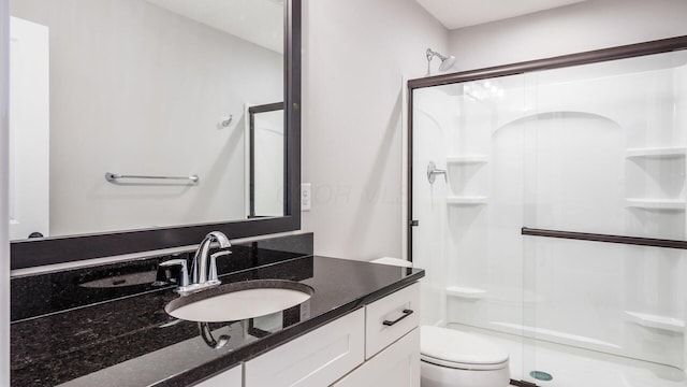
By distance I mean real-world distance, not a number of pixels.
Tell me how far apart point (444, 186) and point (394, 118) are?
22.3 inches

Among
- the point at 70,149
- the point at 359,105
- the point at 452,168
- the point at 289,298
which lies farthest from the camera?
the point at 452,168

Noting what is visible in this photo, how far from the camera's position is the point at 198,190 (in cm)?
131

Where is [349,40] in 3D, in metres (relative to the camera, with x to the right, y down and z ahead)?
(0.03, -0.77, 2.01)

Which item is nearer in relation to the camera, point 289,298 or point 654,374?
point 289,298

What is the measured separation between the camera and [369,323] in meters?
1.13

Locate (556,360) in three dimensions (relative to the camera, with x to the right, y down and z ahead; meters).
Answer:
(1.24, 0.97, 2.34)

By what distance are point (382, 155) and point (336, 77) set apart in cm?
59

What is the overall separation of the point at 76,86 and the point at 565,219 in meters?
2.45

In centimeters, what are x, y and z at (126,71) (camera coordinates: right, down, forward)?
(-60, -34, 111)

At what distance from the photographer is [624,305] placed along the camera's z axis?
2.24 meters

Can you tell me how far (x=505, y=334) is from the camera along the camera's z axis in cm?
239

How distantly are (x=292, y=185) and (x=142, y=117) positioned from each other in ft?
2.13

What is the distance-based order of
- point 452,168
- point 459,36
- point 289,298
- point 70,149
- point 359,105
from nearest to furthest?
1. point 70,149
2. point 289,298
3. point 359,105
4. point 452,168
5. point 459,36

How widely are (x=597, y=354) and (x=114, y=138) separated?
104 inches

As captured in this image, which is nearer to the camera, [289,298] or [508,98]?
[289,298]

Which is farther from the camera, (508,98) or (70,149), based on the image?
(508,98)

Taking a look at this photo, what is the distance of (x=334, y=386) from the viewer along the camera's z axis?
98cm

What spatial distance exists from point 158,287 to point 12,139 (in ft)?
1.66

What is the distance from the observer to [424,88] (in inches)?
98.9

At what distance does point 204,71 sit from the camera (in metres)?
1.33

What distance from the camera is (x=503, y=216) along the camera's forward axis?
244 cm

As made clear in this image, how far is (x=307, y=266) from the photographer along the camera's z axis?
58.9 inches
